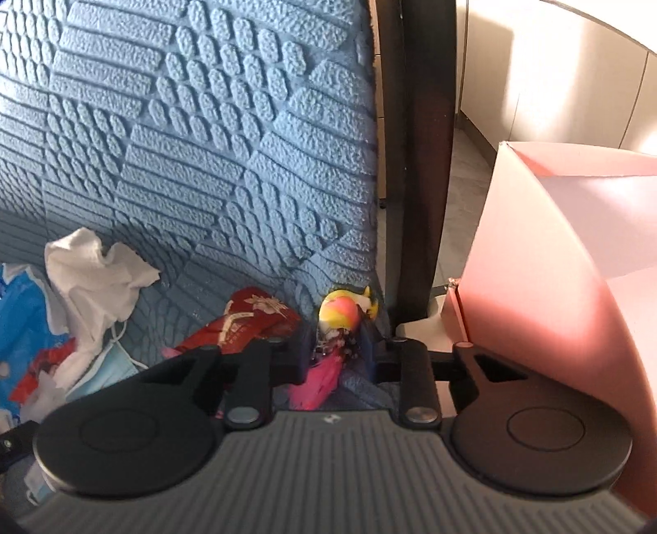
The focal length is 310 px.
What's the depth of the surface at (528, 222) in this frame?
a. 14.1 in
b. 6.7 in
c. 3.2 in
c.
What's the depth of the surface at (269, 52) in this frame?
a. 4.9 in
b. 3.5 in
b.
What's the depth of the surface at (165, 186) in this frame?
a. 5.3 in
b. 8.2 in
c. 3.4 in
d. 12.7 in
a.
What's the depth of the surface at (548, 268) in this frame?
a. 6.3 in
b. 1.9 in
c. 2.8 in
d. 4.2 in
c.
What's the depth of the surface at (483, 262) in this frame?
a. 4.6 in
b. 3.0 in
a.
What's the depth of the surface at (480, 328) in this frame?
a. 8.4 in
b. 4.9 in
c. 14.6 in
b.
